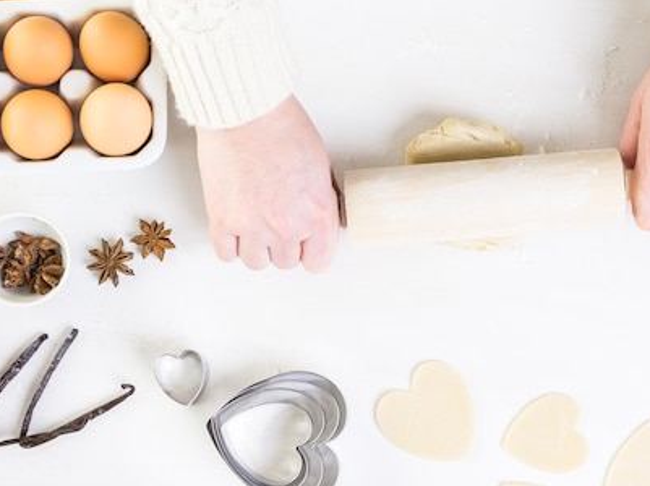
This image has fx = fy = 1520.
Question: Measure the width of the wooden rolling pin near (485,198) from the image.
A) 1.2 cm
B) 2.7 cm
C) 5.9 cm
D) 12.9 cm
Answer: C)

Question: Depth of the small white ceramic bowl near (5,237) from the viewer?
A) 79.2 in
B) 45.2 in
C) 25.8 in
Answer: B)

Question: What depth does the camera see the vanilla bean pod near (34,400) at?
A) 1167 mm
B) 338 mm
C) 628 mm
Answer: A)

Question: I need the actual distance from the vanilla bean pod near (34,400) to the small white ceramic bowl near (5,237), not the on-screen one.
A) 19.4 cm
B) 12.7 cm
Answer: B)

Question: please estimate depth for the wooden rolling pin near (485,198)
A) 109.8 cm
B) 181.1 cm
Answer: A)

